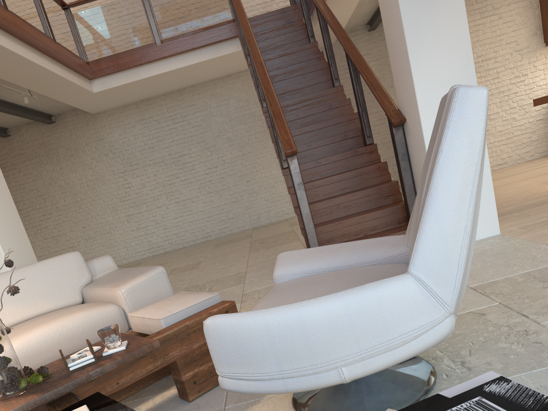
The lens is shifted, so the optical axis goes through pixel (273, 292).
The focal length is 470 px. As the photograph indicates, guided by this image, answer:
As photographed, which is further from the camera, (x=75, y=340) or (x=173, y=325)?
(x=75, y=340)

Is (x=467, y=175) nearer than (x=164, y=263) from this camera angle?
Yes

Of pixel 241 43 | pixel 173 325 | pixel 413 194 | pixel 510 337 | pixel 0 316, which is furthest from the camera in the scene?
pixel 241 43

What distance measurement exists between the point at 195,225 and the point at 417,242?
27.2ft

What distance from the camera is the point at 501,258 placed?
3024mm

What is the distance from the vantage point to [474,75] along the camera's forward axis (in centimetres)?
335

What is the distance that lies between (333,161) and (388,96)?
0.96 metres

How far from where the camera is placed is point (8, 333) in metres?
1.80

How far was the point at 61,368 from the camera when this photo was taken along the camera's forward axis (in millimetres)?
1877

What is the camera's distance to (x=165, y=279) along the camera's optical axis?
3.10 m

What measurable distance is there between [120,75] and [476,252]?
642 centimetres

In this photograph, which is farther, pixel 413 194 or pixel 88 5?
pixel 88 5

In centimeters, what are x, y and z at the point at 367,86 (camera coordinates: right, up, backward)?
(87, 191, -433)

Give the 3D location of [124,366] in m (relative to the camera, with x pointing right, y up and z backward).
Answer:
(-0.63, -0.31, -1.97)

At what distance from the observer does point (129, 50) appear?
23.7ft

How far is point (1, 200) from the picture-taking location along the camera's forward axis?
147 inches

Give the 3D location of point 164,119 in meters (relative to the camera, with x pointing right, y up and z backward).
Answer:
(-2.09, 3.29, -8.85)

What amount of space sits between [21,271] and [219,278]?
216 cm

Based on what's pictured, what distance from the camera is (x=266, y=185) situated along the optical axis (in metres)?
9.19

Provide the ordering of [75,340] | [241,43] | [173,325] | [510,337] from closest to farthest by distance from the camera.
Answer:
[510,337] < [173,325] < [75,340] < [241,43]

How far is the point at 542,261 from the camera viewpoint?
2737mm

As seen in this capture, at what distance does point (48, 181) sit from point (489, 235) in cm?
832

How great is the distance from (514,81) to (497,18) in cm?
96
